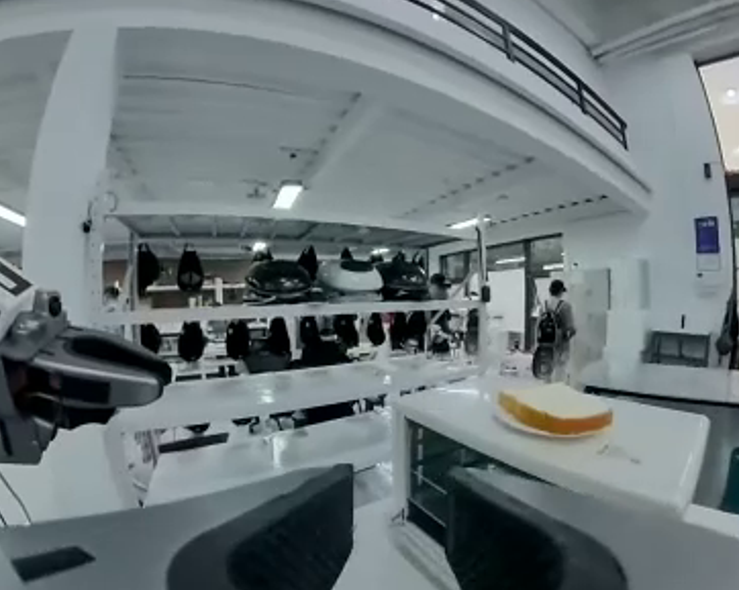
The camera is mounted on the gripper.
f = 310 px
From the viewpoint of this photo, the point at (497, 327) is 219 in away.
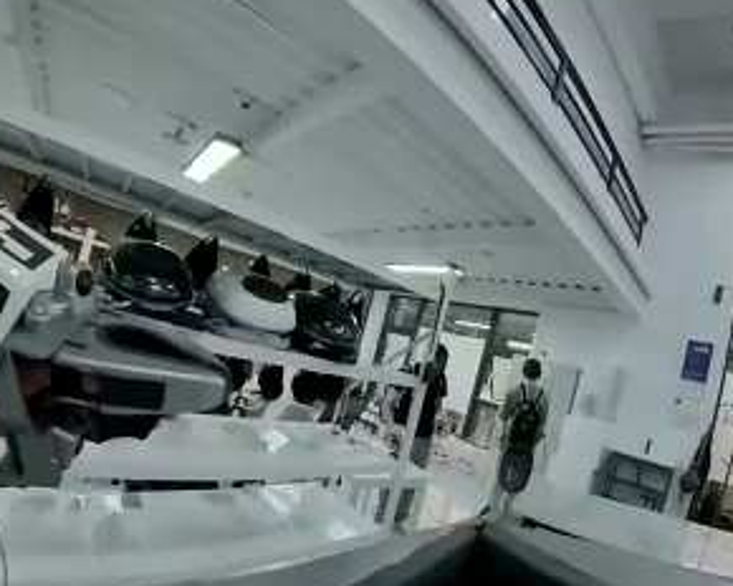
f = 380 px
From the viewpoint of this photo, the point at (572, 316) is 167 in away.
